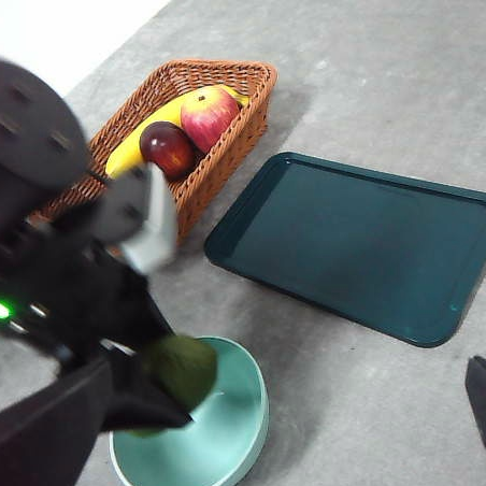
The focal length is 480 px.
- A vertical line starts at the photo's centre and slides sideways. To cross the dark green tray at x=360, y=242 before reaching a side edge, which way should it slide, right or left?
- right
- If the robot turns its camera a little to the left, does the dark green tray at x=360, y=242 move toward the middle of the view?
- no
